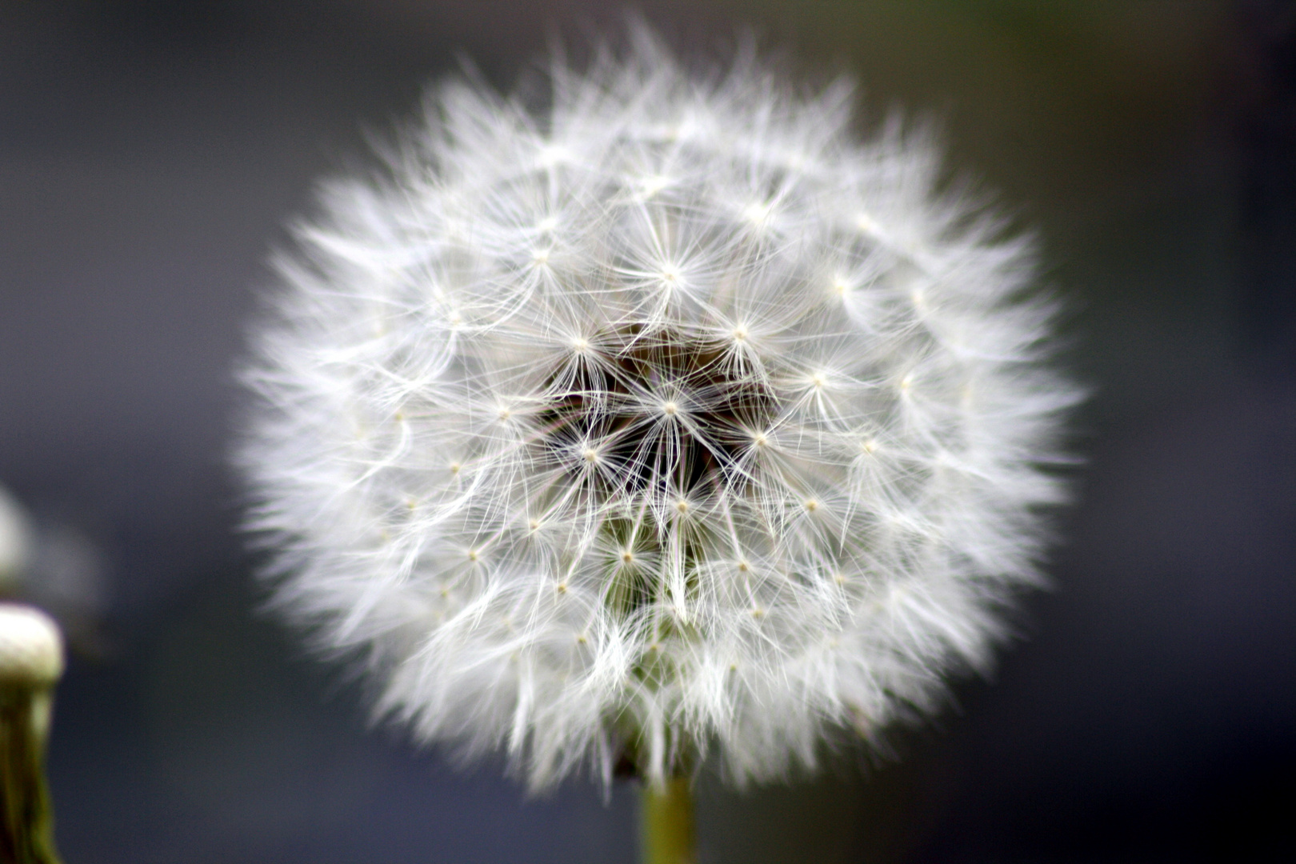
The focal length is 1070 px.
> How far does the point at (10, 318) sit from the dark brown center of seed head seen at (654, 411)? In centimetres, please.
6.0
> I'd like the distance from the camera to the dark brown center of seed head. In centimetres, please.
5.8
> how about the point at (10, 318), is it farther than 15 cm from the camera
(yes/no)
no
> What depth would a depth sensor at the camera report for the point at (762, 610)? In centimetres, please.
5.9
